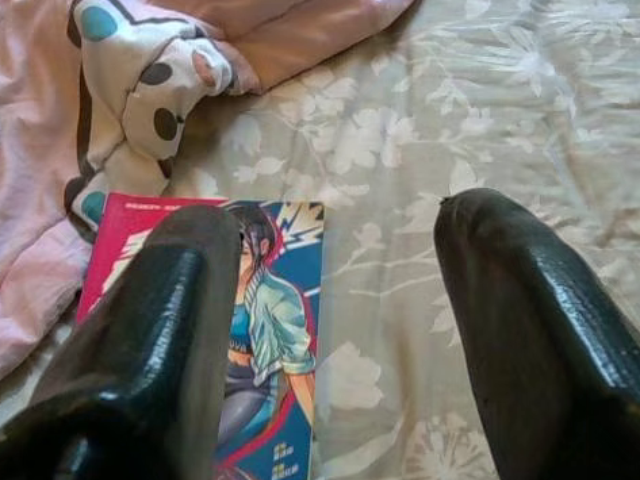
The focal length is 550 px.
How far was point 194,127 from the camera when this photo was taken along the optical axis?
1.356 feet

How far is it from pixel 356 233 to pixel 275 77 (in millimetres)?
155

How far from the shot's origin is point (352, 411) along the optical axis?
0.305m

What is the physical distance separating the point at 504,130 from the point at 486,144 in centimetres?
2.2

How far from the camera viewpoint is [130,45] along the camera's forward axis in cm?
36.3

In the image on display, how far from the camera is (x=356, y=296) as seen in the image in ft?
1.128

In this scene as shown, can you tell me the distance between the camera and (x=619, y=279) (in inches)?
13.85

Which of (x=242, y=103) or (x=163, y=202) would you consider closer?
(x=163, y=202)

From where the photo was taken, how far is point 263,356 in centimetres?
31.1

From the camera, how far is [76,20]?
1.214 feet

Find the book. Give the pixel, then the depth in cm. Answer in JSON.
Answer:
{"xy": [249, 367], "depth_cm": 30.8}

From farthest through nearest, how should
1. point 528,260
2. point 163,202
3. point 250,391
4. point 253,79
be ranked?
point 253,79
point 163,202
point 250,391
point 528,260

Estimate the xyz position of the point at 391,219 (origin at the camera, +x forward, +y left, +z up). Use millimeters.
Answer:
(377, -50, 14)

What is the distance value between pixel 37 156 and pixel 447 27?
1.170 feet

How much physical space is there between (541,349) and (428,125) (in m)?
0.382

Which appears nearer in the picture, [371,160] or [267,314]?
[267,314]

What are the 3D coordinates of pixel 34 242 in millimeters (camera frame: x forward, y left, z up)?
(338, 179, -2)

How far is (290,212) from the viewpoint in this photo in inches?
14.17
